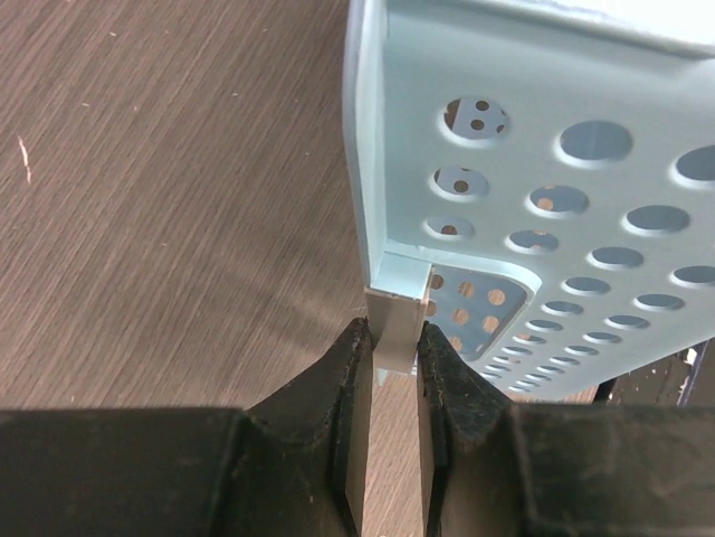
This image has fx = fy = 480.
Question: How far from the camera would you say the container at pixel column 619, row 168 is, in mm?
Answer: 79 mm

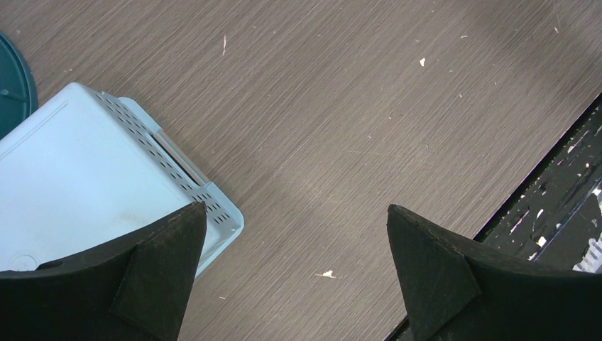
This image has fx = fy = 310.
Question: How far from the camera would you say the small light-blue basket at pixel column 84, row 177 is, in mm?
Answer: 260 mm

